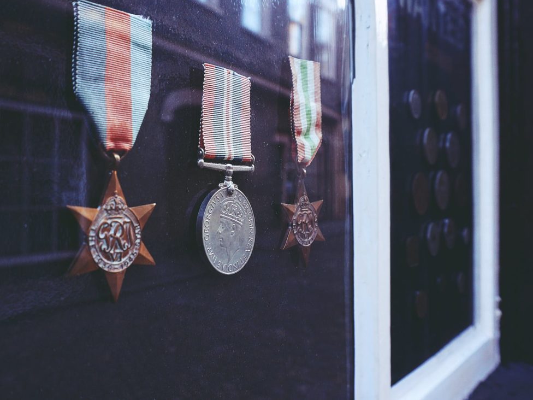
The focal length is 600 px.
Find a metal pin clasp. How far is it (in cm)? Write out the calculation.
Location: (225, 169)
Edge pixels: (197, 161), (253, 171)
Size in pixels = √((253 − 197)² + (171 − 161)²) = 57 px
Real size ≈ 2.4 cm
Distance from the camera = focal length × real size / size in pixels = 600 × 2.4 / 57 = 25.3 cm
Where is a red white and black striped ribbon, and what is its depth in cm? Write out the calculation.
Location: (226, 116)
Edge pixels: (222, 67), (229, 160)
Size in pixels = √((229 − 222)² + (160 − 67)²) = 93 px
Real size ≈ 3.9 cm
Distance from the camera = focal length × real size / size in pixels = 600 × 3.9 / 93 = 25.2 cm
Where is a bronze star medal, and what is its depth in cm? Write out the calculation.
Location: (111, 237)
Edge pixels: (114, 299), (115, 171)
Size in pixels = √((115 − 114)² + (299 − 171)²) = 128 px
Real size ≈ 4.4 cm
Distance from the camera = focal length × real size / size in pixels = 600 × 4.4 / 128 = 20.6 cm
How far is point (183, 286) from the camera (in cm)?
23.7
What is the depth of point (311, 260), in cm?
30.0
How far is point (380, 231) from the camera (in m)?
0.329
